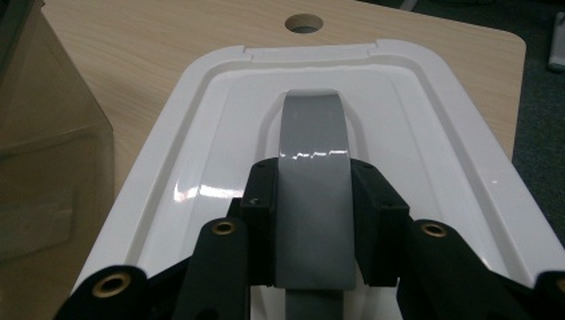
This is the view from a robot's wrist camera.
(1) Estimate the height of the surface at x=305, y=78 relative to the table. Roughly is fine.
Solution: 8 centimeters
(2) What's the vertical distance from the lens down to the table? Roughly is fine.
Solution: 20 centimeters
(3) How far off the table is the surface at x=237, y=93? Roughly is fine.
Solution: 8 centimeters
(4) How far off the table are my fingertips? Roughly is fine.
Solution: 11 centimeters
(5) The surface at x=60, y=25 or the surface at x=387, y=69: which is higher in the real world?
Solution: The surface at x=387, y=69
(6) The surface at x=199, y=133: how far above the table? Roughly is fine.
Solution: 8 centimeters
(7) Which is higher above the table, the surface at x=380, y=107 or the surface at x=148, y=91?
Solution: The surface at x=380, y=107
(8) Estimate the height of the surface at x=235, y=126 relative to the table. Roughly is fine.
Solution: 8 centimeters
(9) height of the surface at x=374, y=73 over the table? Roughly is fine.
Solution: 9 centimeters
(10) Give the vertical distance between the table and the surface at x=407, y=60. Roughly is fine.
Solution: 9 centimeters
